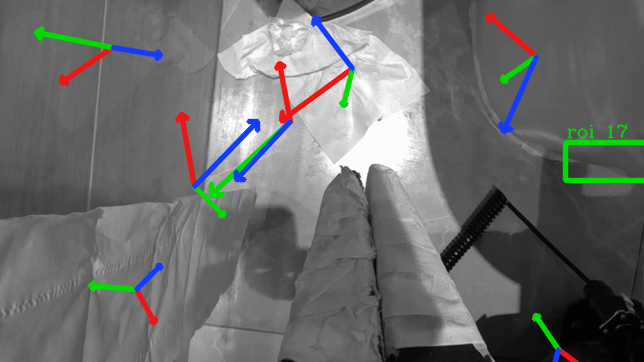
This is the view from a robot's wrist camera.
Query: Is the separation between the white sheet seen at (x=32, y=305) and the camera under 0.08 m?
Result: no
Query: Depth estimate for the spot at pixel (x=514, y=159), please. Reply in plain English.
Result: The distance between the camera and the spot at pixel (x=514, y=159) comes out to 0.607 m.
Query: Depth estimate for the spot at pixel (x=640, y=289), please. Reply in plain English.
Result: The range from the camera to the spot at pixel (x=640, y=289) is 0.615 m.
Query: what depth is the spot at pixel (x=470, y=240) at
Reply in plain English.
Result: The distance between the camera and the spot at pixel (x=470, y=240) comes out to 0.606 m.
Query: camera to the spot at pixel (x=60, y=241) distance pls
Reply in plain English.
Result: The camera sees the spot at pixel (x=60, y=241) at a depth of 0.127 m.
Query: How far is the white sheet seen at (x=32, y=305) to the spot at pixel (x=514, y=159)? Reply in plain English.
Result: The Euclidean distance from the white sheet seen at (x=32, y=305) to the spot at pixel (x=514, y=159) measures 0.608 m.
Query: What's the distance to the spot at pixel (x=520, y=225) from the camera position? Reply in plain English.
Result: From where the picture was taken, the spot at pixel (x=520, y=225) is about 0.607 m away.
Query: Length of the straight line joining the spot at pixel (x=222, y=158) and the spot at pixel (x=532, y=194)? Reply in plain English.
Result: The spot at pixel (x=222, y=158) and the spot at pixel (x=532, y=194) are 0.443 m apart.
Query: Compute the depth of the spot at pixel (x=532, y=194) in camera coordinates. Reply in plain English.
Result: Seen from the camera, the spot at pixel (x=532, y=194) lies at a depth of 0.609 m.
